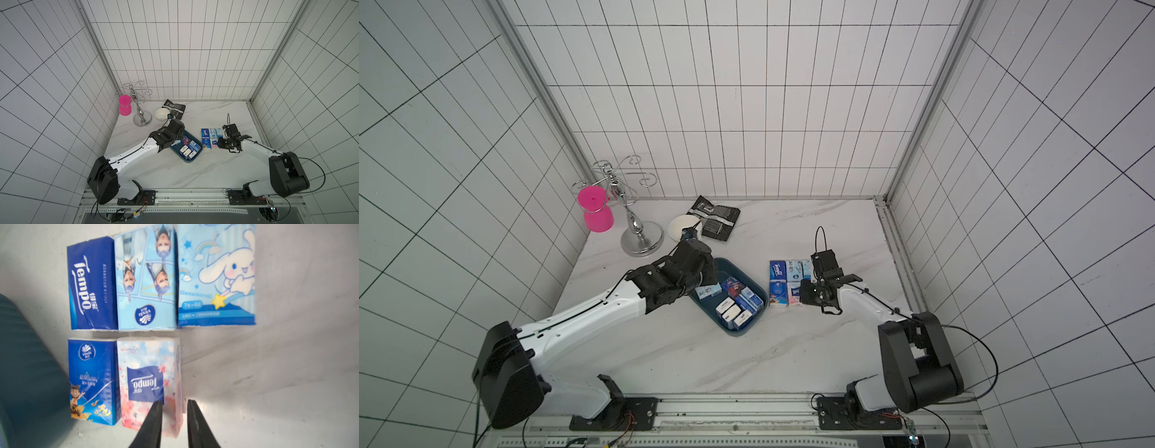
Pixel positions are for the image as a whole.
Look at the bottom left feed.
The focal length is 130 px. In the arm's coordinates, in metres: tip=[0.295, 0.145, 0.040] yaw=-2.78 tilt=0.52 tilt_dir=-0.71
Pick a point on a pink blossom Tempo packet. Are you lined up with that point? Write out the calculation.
Pink blossom Tempo packet: at (147, 378)
Spot straight below the gripper: (175, 407)
Error right in the image ~ -0.023 m
Error up in the image ~ 0.018 m
Image right, in the arm's axes = (cos(yaw), sin(yaw)) = (cos(-2.78), sin(-2.78)) = (-0.935, -0.354)
Image up, in the arm's axes = (-sin(yaw), cos(yaw)) = (0.354, -0.935)
Move = error right * image right + error up * image up = -0.023 * (-0.935, -0.354) + 0.018 * (0.354, -0.935) = (0.028, -0.009) m
Target = tip + move = (0.295, 0.145) + (0.028, -0.009) = (0.323, 0.136) m
Distance to move = sqrt(0.028**2 + (-0.009)**2) = 0.029 m
Lined up (within 0.02 m)? 0.029 >= 0.02, so no
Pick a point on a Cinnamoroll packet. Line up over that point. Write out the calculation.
Cinnamoroll packet: at (215, 276)
Spot straight below the gripper: (175, 407)
Error right in the image ~ 0.028 m
Error up in the image ~ 0.088 m
Image right, in the arm's axes = (cos(yaw), sin(yaw)) = (cos(-2.78), sin(-2.78)) = (-0.935, -0.354)
Image up, in the arm's axes = (-sin(yaw), cos(yaw)) = (0.354, -0.935)
Move = error right * image right + error up * image up = 0.028 * (-0.935, -0.354) + 0.088 * (0.354, -0.935) = (0.005, -0.092) m
Target = tip + move = (0.295, 0.145) + (0.005, -0.092) = (0.300, 0.053) m
Distance to move = sqrt(0.005**2 + (-0.092)**2) = 0.092 m
Lined up to begin with (within 0.02 m)? 0.092 >= 0.02, so no
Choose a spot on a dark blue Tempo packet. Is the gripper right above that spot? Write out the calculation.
Dark blue Tempo packet: at (91, 284)
Spot straight below the gripper: (175, 407)
Error right in the image ~ -0.072 m
Error up in the image ~ 0.091 m
Image right, in the arm's axes = (cos(yaw), sin(yaw)) = (cos(-2.78), sin(-2.78)) = (-0.935, -0.354)
Image up, in the arm's axes = (-sin(yaw), cos(yaw)) = (0.354, -0.935)
Move = error right * image right + error up * image up = -0.072 * (-0.935, -0.354) + 0.091 * (0.354, -0.935) = (0.100, -0.060) m
Target = tip + move = (0.295, 0.145) + (0.100, -0.060) = (0.395, 0.085) m
Distance to move = sqrt(0.100**2 + (-0.060)**2) = 0.117 m
Lined up (within 0.02 m)? 0.117 >= 0.02, so no
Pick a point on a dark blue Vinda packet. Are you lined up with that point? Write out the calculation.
Dark blue Vinda packet: at (93, 378)
Spot straight below the gripper: (175, 407)
Error right in the image ~ -0.077 m
Error up in the image ~ 0.013 m
Image right, in the arm's axes = (cos(yaw), sin(yaw)) = (cos(-2.78), sin(-2.78)) = (-0.935, -0.354)
Image up, in the arm's axes = (-sin(yaw), cos(yaw)) = (0.354, -0.935)
Move = error right * image right + error up * image up = -0.077 * (-0.935, -0.354) + 0.013 * (0.354, -0.935) = (0.077, 0.015) m
Target = tip + move = (0.295, 0.145) + (0.077, 0.015) = (0.372, 0.160) m
Distance to move = sqrt(0.077**2 + 0.015**2) = 0.078 m
Lined up (within 0.02 m)? 0.078 >= 0.02, so no
